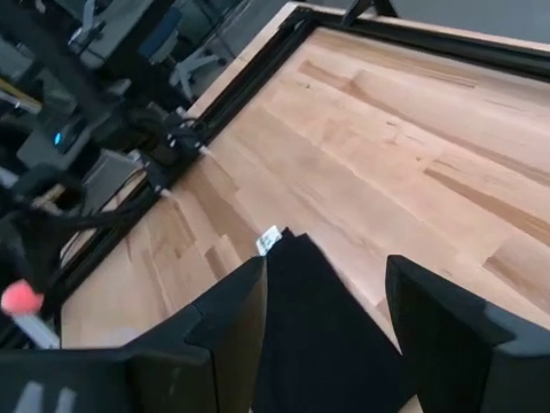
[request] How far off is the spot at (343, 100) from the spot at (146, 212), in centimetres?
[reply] ~43.4 centimetres
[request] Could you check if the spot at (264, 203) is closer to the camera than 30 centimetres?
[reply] no
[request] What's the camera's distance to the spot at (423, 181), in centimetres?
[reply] ~38.6 centimetres
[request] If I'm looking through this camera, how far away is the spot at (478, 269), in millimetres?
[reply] ~308 millimetres
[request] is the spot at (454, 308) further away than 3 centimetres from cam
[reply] yes
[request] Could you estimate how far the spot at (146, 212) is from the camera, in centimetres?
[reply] ~73.9 centimetres
